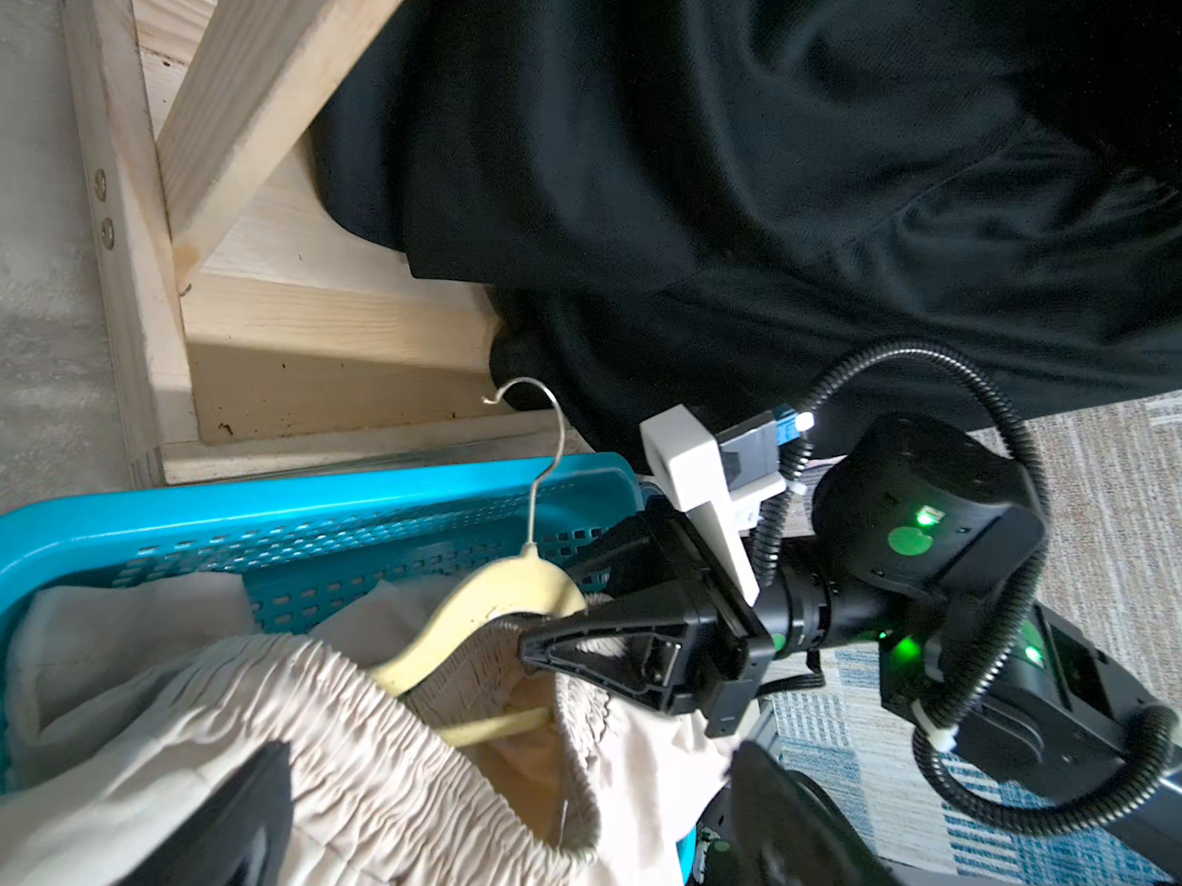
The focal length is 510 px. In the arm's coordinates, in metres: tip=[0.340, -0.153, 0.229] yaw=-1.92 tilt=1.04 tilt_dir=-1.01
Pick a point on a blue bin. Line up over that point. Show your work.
Blue bin: pixel (349, 513)
Going straight down, the gripper lands at: (318, 678)
Error right in the image ≈ 0.022 m
Error up in the image ≈ 0.052 m
Image right, in the arm's axes = (cos(yaw), sin(yaw)) = (cos(-1.92), sin(-1.92)) = (-0.342, -0.940)
Image up, in the arm's axes = (-sin(yaw), cos(yaw)) = (0.940, -0.342)
Move = error right × image right + error up × image up = 0.022 × (-0.342, -0.940) + 0.052 × (0.940, -0.342) = (0.041, -0.038) m
Goal = tip + move = (0.340, -0.153) + (0.041, -0.038) = (0.381, -0.191) m
Distance to move = √(0.041² + (-0.038)²) = 0.056 m
Lined up before the move (within 0.02 m)? 0.056 ≥ 0.02, so no
